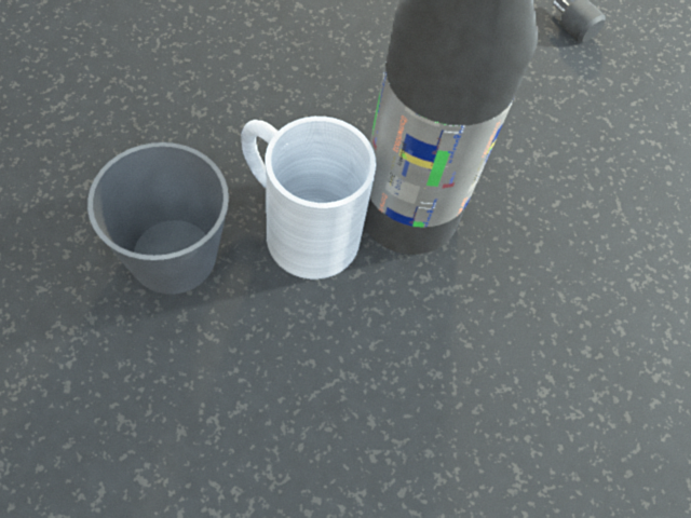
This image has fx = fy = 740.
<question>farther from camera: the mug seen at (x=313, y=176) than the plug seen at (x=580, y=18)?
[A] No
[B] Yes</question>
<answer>A</answer>
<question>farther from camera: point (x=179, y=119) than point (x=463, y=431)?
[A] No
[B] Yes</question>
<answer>B</answer>
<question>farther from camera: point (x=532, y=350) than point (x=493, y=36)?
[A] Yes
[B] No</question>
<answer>A</answer>
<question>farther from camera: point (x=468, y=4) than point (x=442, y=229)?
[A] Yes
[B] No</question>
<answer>B</answer>
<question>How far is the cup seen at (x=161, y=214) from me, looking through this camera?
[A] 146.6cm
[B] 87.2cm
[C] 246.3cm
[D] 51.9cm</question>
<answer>D</answer>
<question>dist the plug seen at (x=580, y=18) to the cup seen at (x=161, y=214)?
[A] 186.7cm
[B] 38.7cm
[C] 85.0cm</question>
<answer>B</answer>
